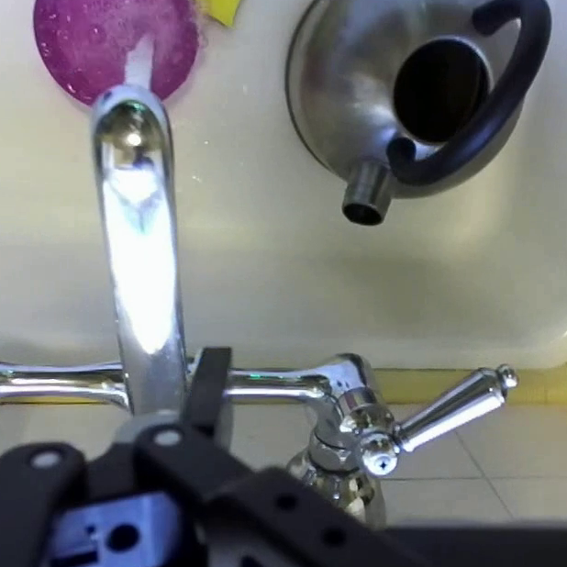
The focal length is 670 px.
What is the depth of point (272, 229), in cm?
63.7
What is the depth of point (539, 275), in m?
0.607
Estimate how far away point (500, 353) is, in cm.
57.4
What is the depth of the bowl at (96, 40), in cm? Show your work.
True size ≈ 12.7 cm
Edges: (35, 38), (199, 38)
Size in the image = 199 - 35 = 164 px
Depth = focal length × true size / size in the image = 670 × 12.7 / 164 = 51.9 cm
